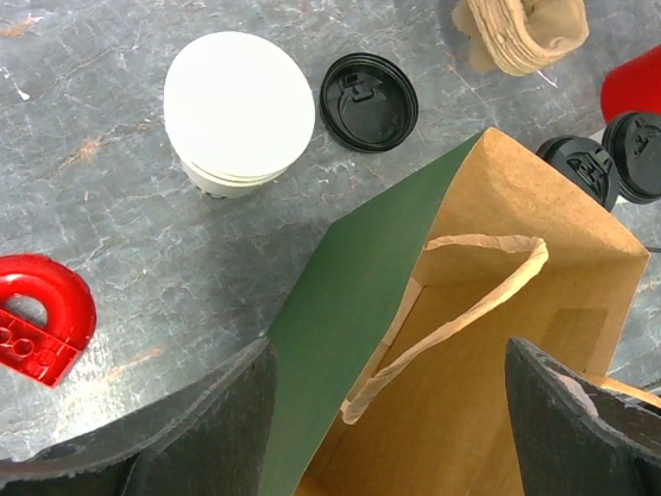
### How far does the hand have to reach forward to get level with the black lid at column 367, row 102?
359 mm.

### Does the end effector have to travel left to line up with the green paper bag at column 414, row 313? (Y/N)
N.

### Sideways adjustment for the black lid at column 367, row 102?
22 mm left.

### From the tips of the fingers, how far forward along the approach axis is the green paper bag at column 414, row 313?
205 mm.

